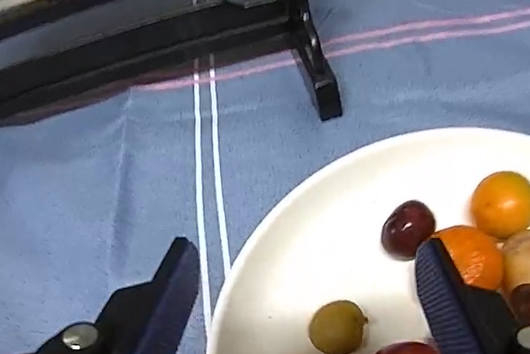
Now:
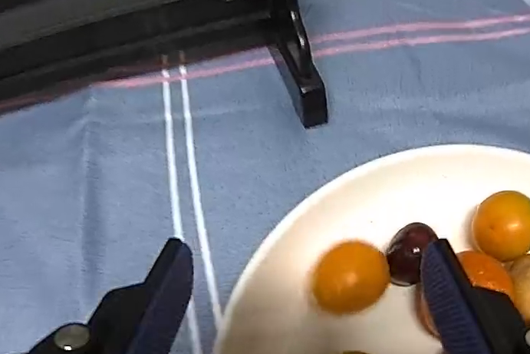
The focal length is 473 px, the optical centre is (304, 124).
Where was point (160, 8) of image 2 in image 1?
[190, 16]
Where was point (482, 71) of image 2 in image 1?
[491, 63]
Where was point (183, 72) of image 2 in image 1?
[212, 74]
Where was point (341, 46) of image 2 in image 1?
[358, 45]
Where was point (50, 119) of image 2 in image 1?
[92, 119]
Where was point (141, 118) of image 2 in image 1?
[173, 116]
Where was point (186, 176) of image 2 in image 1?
[211, 165]
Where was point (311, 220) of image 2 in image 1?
[313, 197]
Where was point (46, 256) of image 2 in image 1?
[82, 235]
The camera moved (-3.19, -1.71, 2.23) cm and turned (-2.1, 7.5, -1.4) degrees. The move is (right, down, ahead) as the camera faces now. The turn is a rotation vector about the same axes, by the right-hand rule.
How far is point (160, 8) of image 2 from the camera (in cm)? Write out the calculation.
Same point in image 1: (190, 16)
Lens distortion: too large to triangulate
Depth ≈ 29.5 cm
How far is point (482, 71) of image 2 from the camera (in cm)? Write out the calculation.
Same point in image 1: (491, 63)
Lens distortion: too large to triangulate
Depth ≈ 32.4 cm
